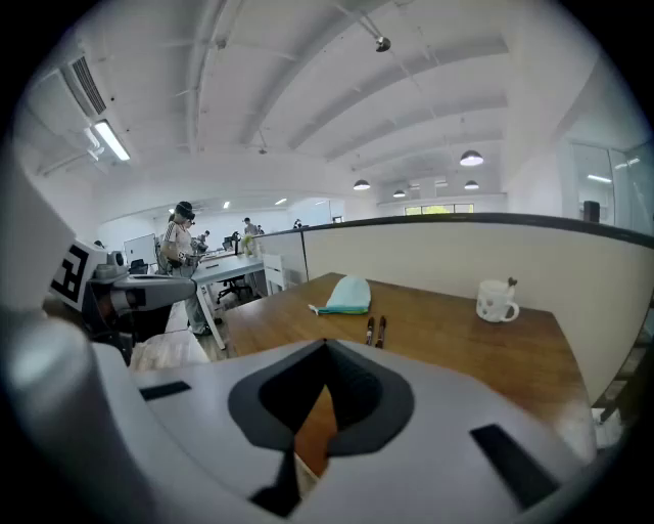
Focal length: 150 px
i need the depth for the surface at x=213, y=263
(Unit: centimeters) The camera is separated from the surface at x=213, y=263 by 171.4 cm.
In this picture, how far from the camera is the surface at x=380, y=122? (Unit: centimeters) The surface at x=380, y=122 appears at a camera distance of 288.1 cm.
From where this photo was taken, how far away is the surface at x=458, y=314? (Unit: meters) In this image, the depth of the surface at x=458, y=314 is roughly 0.356 m.
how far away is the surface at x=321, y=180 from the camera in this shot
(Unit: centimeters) The surface at x=321, y=180 sits 458.3 cm from the camera.
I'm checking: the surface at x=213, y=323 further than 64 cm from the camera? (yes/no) Yes
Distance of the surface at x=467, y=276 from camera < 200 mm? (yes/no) No
